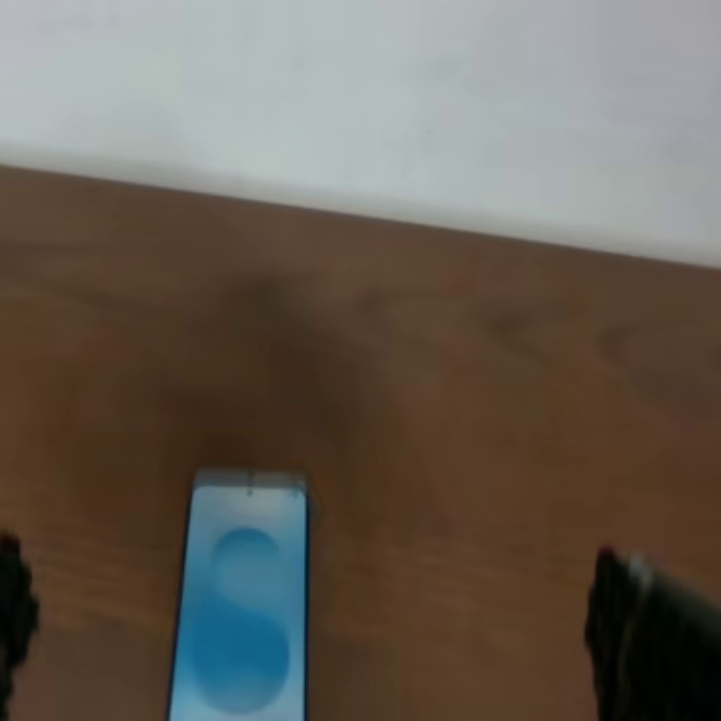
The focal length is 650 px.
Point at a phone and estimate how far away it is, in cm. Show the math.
Position in the image: (241, 617)
Edge pixels: (180, 595), (305, 597)
Size in pixels = √((305 − 180)² + (597 − 595)²) = 125 px
True size ≈ 7.2 cm
Depth = focal length × true size ÷ size in pixels = 650 × 7.2 ÷ 125 = 37.4 cm
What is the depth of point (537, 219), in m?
0.563
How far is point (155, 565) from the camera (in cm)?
38.8
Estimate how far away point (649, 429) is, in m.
0.486
